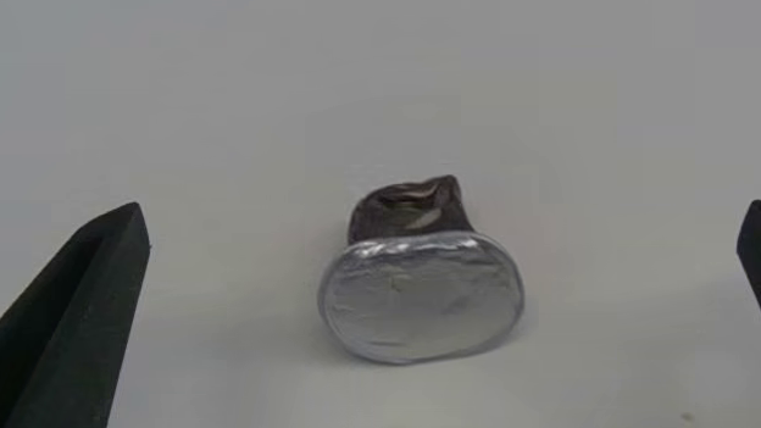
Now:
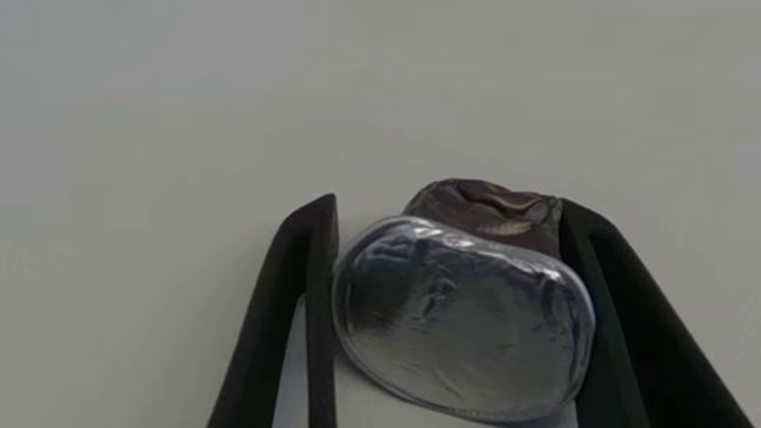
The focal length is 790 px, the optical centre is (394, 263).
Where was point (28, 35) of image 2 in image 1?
[51, 132]
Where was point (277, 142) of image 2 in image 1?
[254, 178]
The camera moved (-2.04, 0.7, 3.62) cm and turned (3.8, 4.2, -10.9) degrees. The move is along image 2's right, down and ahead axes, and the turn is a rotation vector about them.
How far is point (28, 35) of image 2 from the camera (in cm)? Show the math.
Match in image 1: (51, 132)
Lens distortion: small
Corrected for the turn = (51, 132) rotated by (-3.8, -4.2, 10.9) degrees = (12, 112)
Shift in y = 112 - 35 = 77 px
Pixels from centre = 112 - 263 = -151 px
Depth = (focal length * move down - pixels from centre * move ahead) / shift = (790 * 0.7 - (-151) * 3.62) / 77 = (553 - (-546.62)) / 77 = 1099.62 / 77 = 14.3 cm
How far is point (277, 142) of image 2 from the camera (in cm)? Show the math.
Match in image 1: (254, 178)
Lens distortion: small
Corrected for the turn = (254, 178) rotated by (-3.8, -4.2, 10.9) degrees = (209, 199)
Shift in x = 209 - 277 = -68 px
Pixels from centre = 209 - 394 = -185 px
Depth = (focal length * move right - pixels from centre * move ahead) / shift = (790 * (-2.04) - (-185) * 3.62) / (-68) = (-1611.6 - (-669.7)) / (-68) = -941.9 / (-68) = 13.9 cm
